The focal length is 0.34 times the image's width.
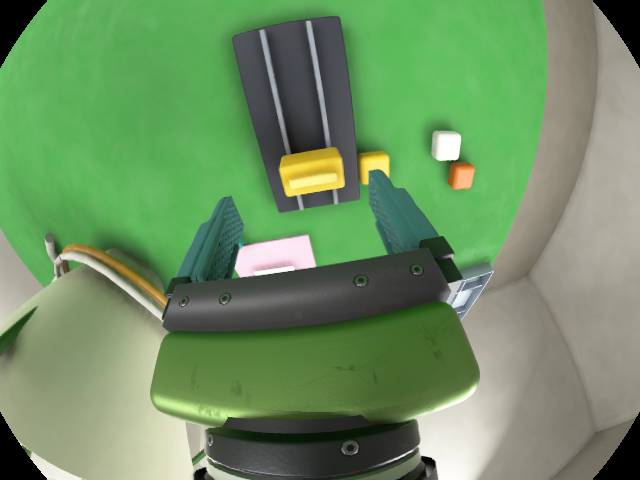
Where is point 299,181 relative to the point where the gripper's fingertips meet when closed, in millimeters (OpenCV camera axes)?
(-3, -16, 13)

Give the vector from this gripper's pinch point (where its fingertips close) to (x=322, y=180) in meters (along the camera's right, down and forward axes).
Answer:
(0.015, -0.017, 0.014)

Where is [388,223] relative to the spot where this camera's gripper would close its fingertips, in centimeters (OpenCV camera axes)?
(5.0, 2.0, -3.6)

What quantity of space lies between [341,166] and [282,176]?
0.154ft

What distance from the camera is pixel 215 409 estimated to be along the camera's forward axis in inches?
1.48

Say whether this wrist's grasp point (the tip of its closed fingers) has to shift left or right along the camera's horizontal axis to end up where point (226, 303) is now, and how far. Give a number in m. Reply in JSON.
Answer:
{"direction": "left", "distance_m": 0.017}

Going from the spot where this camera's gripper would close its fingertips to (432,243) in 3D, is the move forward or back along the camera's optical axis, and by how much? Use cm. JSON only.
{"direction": "back", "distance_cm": 7.1}

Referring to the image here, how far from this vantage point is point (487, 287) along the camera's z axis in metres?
1.94

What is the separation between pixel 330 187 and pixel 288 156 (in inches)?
1.80

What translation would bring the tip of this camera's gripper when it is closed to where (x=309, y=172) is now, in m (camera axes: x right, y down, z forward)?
(0.005, -0.024, 0.015)

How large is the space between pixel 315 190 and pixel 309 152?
35 millimetres

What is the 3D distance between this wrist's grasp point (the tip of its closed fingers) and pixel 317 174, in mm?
27

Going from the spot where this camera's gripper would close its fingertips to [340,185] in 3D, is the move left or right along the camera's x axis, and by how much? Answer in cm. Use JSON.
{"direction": "right", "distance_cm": 3.0}

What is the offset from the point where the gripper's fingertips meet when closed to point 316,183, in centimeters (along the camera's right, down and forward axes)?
(1.0, -1.5, 1.5)

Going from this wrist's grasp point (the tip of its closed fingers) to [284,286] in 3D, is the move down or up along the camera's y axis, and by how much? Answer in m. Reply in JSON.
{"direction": "down", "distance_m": 0.043}

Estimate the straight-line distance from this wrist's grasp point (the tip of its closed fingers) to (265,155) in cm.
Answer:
7.3

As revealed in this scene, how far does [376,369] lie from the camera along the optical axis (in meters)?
0.04

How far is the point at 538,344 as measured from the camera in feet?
4.32

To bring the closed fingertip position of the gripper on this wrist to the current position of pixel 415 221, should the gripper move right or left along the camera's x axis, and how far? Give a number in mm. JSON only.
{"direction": "right", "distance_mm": 56}

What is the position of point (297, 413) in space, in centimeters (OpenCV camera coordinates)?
(-0.5, 3.8, 3.7)
